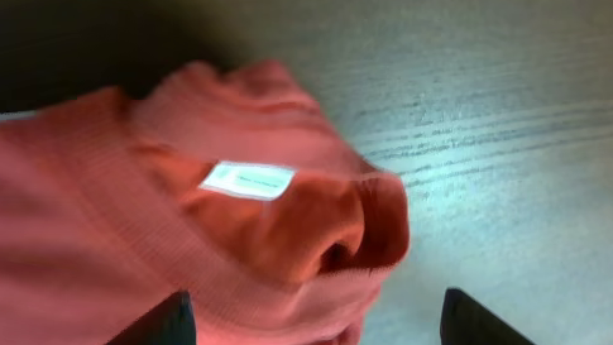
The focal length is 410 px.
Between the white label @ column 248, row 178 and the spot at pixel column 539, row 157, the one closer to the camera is the white label @ column 248, row 178.
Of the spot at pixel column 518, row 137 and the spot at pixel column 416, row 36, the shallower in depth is the spot at pixel column 416, row 36.
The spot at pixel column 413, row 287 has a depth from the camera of 27.4 cm.
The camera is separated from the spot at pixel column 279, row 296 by 15.0 cm.
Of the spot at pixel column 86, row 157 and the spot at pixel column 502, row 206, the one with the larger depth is the spot at pixel column 502, row 206.
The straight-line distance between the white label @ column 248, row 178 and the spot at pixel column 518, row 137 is 18.5 cm.
